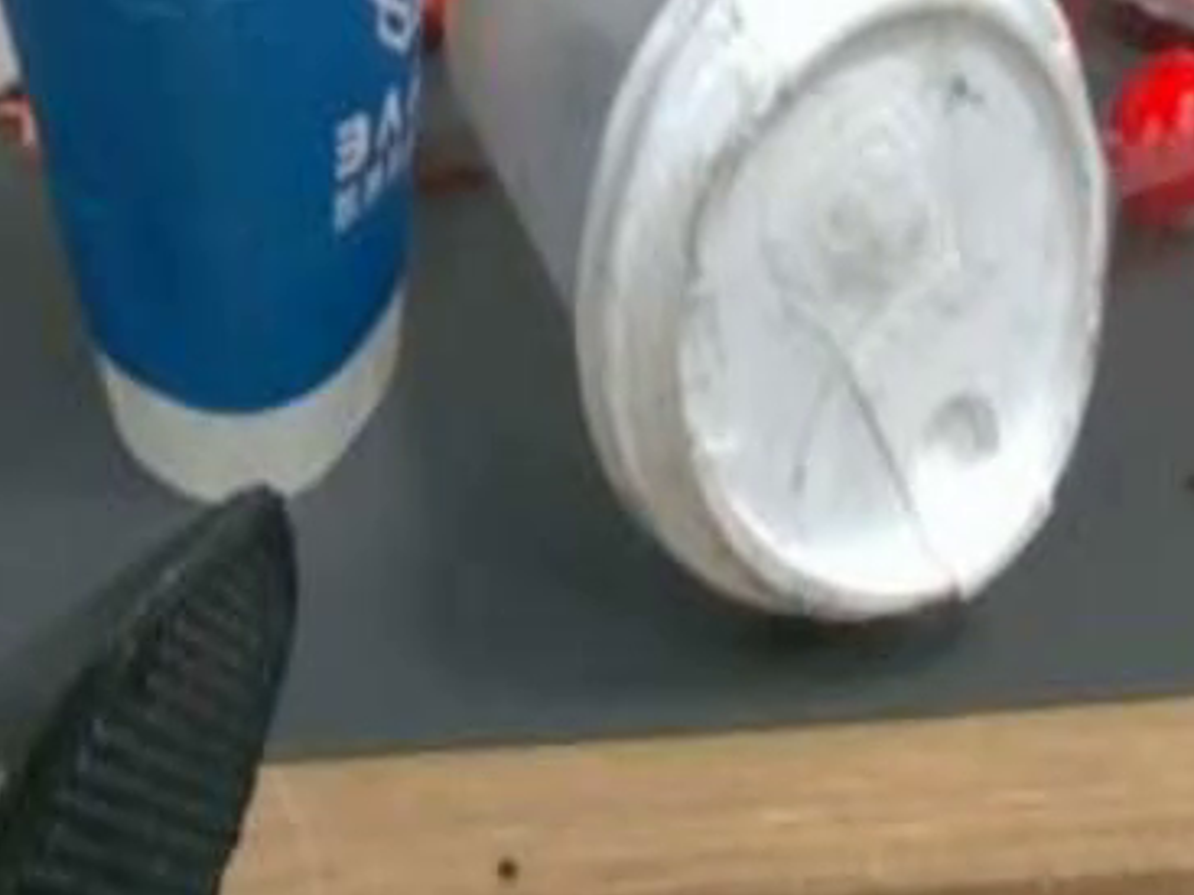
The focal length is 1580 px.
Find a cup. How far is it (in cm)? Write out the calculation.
Position in the image: (782, 128)
Opposite edges: (566, 300), (1086, 94)
Size in the image = sqrt((1086 - 566)**2 + (300 - 94)**2) = 559 px
True size ~ 7.7 cm
Distance from the camera = focal length * true size / size in the image = 1580 * 7.7 / 559 = 21.8 cm
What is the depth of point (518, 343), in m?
0.30
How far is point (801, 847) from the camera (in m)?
0.22
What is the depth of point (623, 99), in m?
0.21
